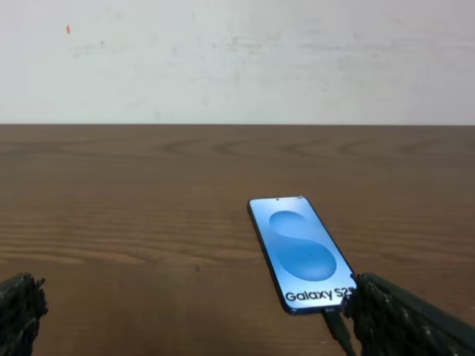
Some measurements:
Forward gap along the gripper's pointing direction between gripper tips and the phone? (in inches) No need to be exact. Digits only.

7

Relative to my gripper, is the phone on the left or the right?

right

